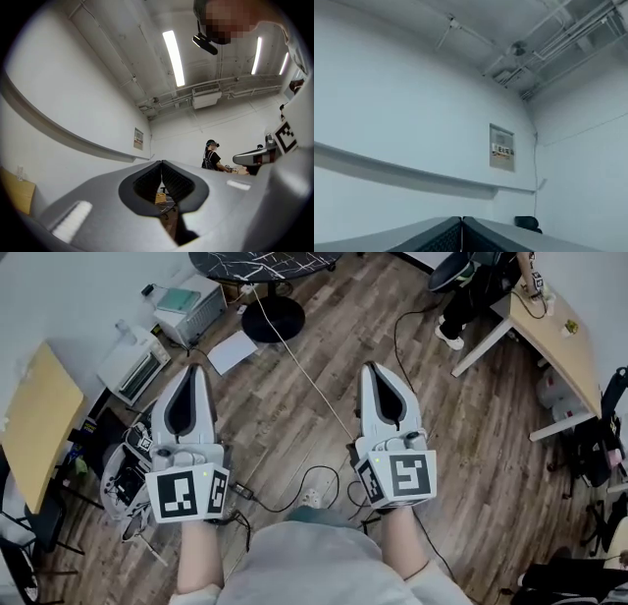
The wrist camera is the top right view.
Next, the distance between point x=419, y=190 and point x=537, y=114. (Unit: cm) approx 207.5 cm
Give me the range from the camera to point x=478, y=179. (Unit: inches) Depth: 64.4 in.
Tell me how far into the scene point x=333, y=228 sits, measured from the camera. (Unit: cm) 88.4 cm or so.
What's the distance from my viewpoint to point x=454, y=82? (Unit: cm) That's 195.4 cm.
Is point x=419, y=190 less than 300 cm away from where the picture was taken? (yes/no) Yes
